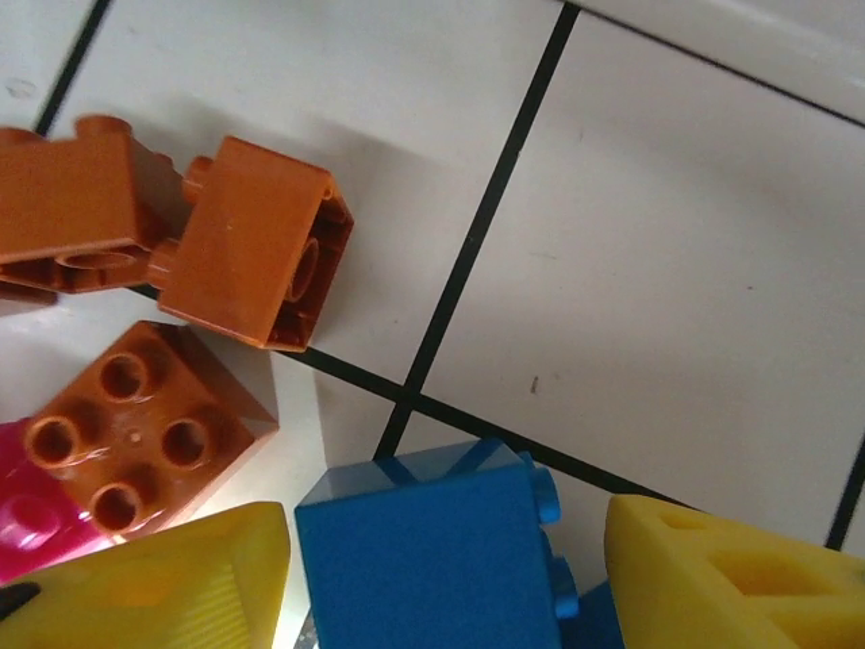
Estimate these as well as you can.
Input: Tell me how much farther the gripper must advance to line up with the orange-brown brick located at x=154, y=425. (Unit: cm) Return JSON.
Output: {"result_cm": 1.1}
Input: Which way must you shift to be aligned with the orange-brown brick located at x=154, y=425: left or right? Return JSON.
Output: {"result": "left"}
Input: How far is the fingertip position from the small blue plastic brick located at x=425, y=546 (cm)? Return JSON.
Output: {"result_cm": 0.9}
